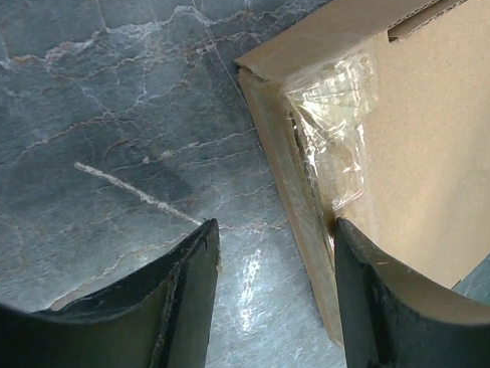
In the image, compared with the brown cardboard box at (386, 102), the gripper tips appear lower.
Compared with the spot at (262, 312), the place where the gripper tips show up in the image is higher.
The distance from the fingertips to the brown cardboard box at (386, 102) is 61 mm.
